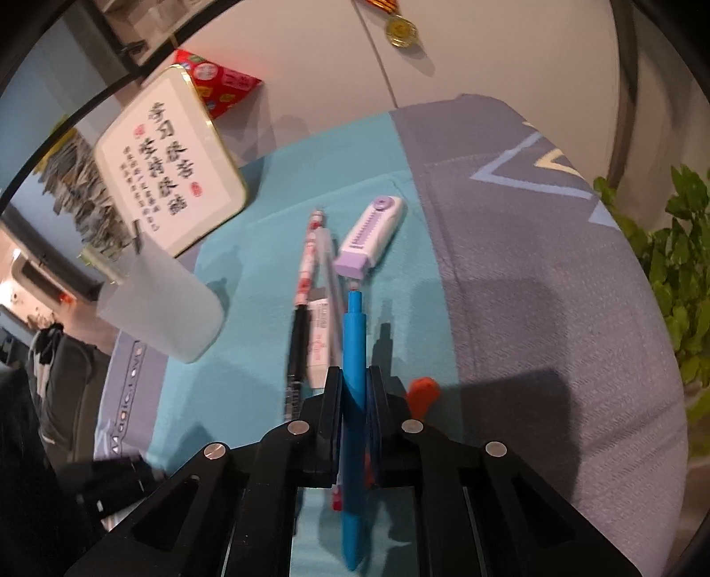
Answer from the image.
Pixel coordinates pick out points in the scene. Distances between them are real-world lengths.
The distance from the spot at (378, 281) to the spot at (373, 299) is 0.014 meters.
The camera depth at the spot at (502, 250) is 0.155 meters.
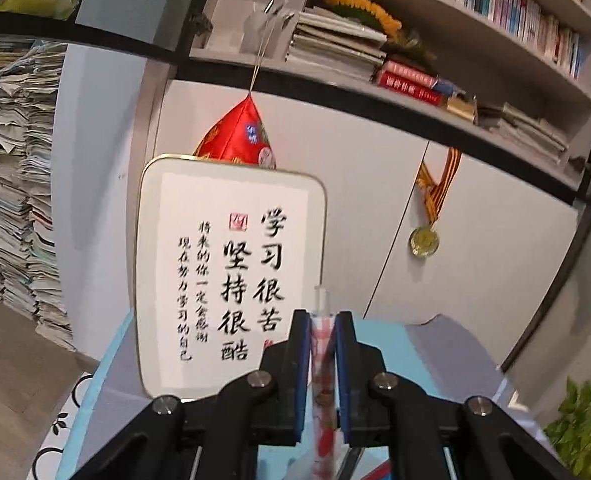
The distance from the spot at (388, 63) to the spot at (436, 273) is 0.463 meters.
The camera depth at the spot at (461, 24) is 0.495 meters.
